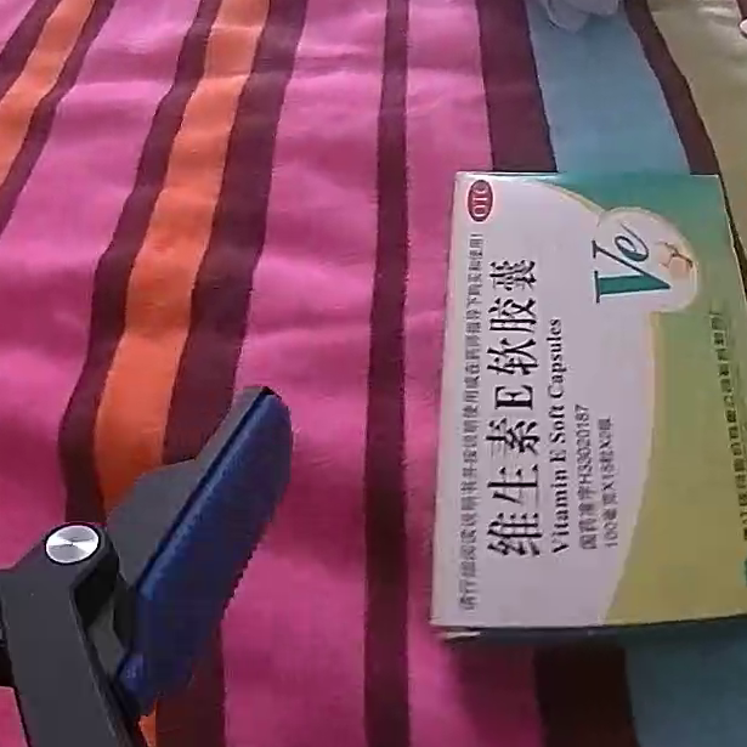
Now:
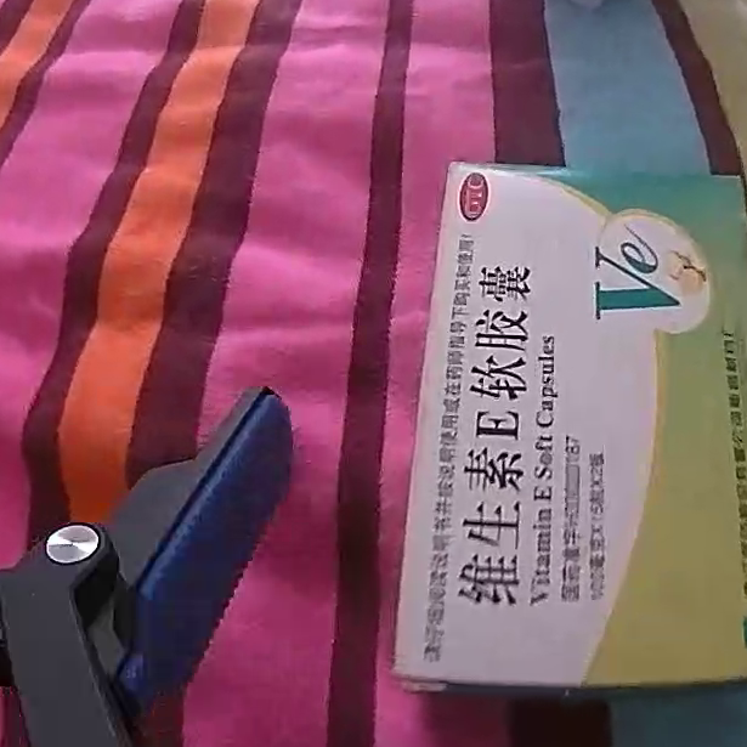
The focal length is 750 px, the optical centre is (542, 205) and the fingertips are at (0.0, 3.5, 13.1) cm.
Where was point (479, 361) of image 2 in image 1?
[494, 343]
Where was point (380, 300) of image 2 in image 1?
[393, 302]
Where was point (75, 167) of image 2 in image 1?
[94, 190]
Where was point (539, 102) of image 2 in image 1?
[531, 119]
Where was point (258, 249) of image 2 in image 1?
[275, 260]
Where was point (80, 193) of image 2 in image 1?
[101, 214]
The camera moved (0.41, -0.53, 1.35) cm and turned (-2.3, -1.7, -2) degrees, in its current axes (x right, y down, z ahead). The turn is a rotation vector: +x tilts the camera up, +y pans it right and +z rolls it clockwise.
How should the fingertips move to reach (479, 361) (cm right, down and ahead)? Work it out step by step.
In image 1: (494, 343)
Lens distortion: small
Without the rotation = (494, 343) rotated by (2.3, 1.7, 2) degrees = (512, 311)
Parallax in y = 311 − 361 = -50 px
Pixels from centre = 311 − 205 = 106 px
Depth = (focal length × move down − pixels from centre × move ahead) ÷ parallax = (750 × (-0.53) − 106 × 1.35) ÷ (-50) = (-397.5 − 143.1) ÷ (-50) = -540.6 ÷ (-50) = 10.8 cm
Right of the camera = (x − centre x) × depth ÷ focal length = (479 − 542) × 10.8 ÷ 750 = -0.9 cm
Down from the camera = (y − centre y) × depth ÷ focal length = (361 − 205) × 10.8 ÷ 750 = 2.2 cm
From the fingertips = (right, down, depth) − fingertips = (-0.9, 2.2, 10.8) − (0.0, 3.5, 13.1) = (-0.9, -1.3, -2.3) cm
Between the fingers? maybe
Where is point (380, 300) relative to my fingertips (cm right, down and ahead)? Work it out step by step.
In image 1: (393, 302)
Lens distortion: small
Without the rotation = (393, 302) rotated by (2.3, 1.7, 2) degrees = (414, 266)
Parallax in x = 414 − 380 = 34 px
Pixels from centre = 414 − 542 = -128 px
Depth = (focal length × move right − pixels from centre × move ahead) ÷ parallax = (750 × 0.41 − (-128) × 1.35) ÷ 34 = (307.5 − (-172.8)) ÷ 34 = 480.3 ÷ 34 = 14.1 cm
Right of the camera = (x − centre x) × depth ÷ focal length = (380 − 542) × 14.1 ÷ 750 = -3.0 cm
Down from the camera = (y − centre y) × depth ÷ focal length = (300 − 205) × 14.1 ÷ 750 = 1.8 cm
From the fingertips = (right, down, depth) − fingertips = (-3.0, 1.8, 14.1) − (0.0, 3.5, 13.1) = (-3.0, -1.7, 1.0) cm
Between the fingers? maybe
